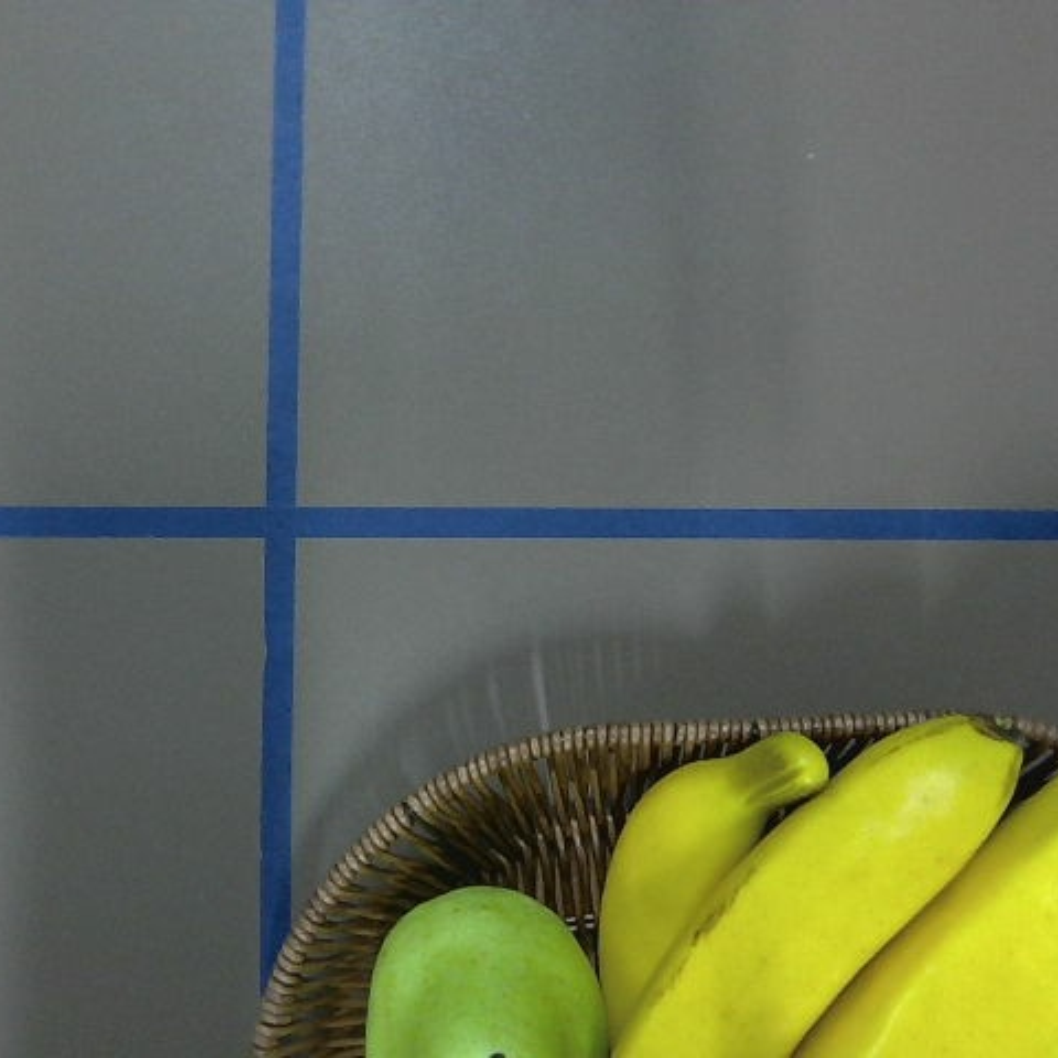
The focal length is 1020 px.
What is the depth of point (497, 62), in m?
0.341
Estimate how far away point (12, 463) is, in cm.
33.9
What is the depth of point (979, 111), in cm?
34.2
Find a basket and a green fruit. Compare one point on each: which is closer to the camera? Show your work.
Basket: at (523, 816), depth ≈ 31.9 cm
Green fruit: at (483, 975), depth ≈ 26.8 cm
Comparison: 26.8 < 31.9
Answer: green fruit
